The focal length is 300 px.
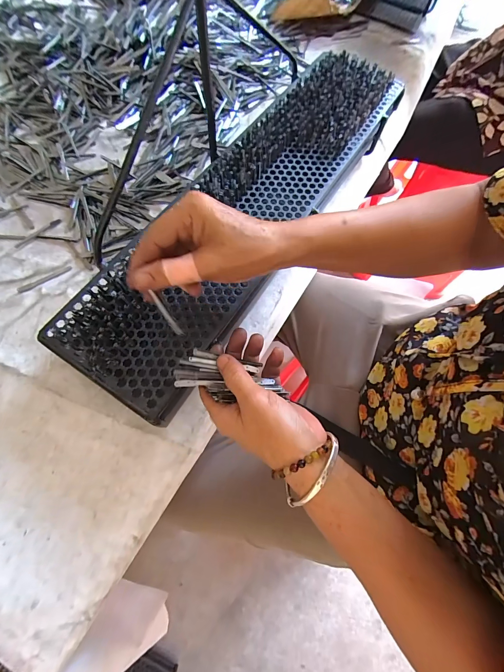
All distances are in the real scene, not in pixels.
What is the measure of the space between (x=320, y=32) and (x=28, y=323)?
776mm

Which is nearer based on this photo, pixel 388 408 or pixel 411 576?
pixel 411 576

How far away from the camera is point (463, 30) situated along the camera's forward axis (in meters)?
1.759

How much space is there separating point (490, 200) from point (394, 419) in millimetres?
224

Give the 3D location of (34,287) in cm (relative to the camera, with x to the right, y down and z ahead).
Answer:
(-27.5, -6.1, 37.6)

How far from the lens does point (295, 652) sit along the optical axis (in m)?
0.737

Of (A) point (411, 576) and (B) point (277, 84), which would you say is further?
(B) point (277, 84)

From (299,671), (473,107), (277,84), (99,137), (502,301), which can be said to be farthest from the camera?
(299,671)

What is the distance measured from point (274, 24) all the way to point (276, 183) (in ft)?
1.565

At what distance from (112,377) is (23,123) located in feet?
1.590

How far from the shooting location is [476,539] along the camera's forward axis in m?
0.202

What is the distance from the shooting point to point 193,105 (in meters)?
0.508

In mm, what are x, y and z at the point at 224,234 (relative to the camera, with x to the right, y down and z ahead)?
(-21, -76, 222)

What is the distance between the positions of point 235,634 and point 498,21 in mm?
3152

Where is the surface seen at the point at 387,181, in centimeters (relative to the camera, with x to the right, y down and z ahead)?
(41.8, -47.8, 91.9)

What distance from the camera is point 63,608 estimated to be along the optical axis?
263 mm

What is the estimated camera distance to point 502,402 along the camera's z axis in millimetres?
206

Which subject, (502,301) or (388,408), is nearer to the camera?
(502,301)

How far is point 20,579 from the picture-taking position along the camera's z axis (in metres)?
0.269

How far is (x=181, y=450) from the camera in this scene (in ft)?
1.034

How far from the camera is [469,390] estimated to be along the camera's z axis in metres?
0.224

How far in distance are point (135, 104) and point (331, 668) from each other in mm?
1275

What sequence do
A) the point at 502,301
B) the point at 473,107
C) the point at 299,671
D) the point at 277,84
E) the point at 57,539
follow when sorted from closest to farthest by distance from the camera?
the point at 502,301 → the point at 57,539 → the point at 277,84 → the point at 473,107 → the point at 299,671
